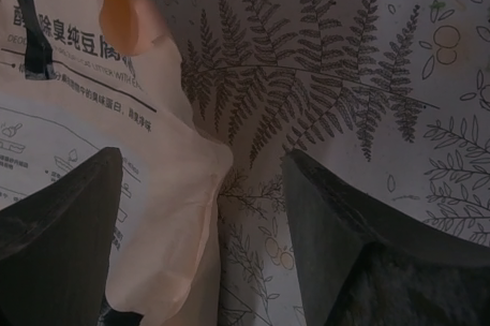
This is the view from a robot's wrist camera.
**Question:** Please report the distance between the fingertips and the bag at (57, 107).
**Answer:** about 12.4 cm

